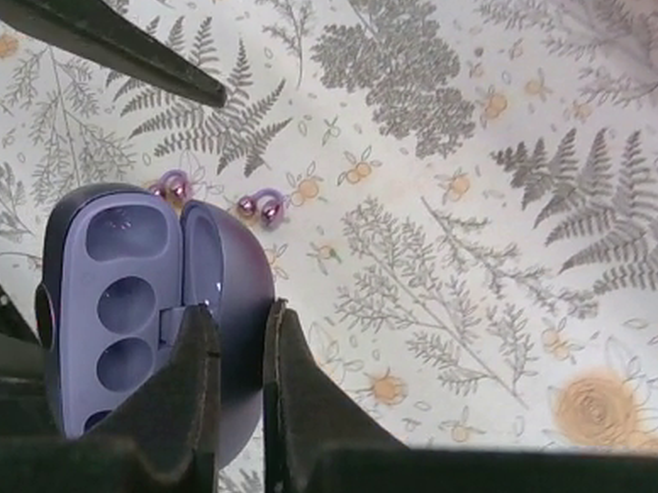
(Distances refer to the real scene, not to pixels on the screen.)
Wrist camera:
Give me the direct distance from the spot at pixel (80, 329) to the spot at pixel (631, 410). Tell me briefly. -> Around 0.352 m, point to point.
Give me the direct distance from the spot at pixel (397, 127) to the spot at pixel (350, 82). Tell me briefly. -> Around 0.044 m, point to point.
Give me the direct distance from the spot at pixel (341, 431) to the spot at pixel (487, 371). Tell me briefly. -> Around 0.339 m, point to point.
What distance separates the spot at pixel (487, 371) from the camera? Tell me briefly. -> I'd estimate 0.404 m.
